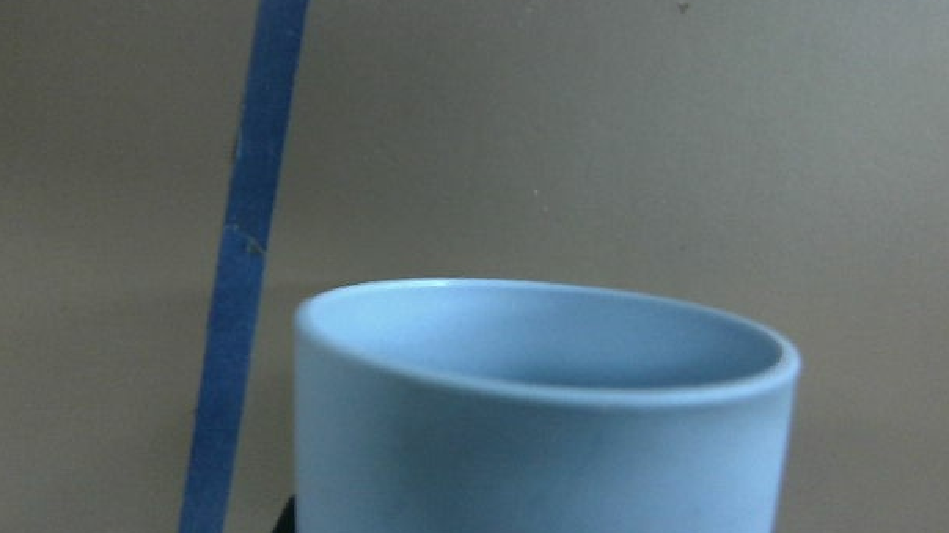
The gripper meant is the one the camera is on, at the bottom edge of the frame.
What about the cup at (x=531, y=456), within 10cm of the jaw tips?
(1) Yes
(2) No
1
